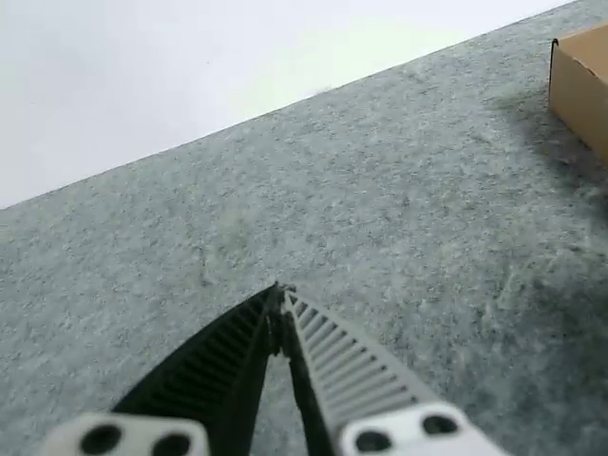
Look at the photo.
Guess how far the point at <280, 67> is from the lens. 38.4 centimeters.
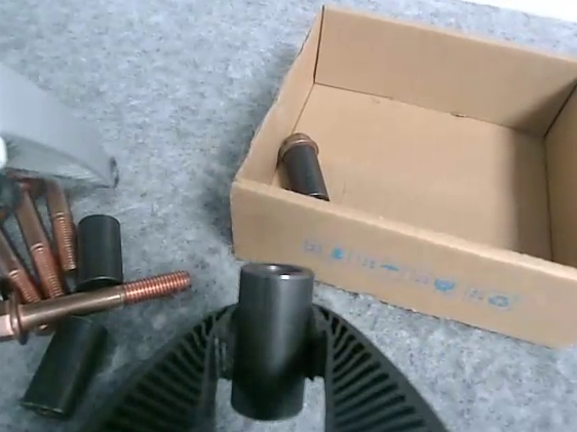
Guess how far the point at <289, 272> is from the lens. 11.6 centimeters.
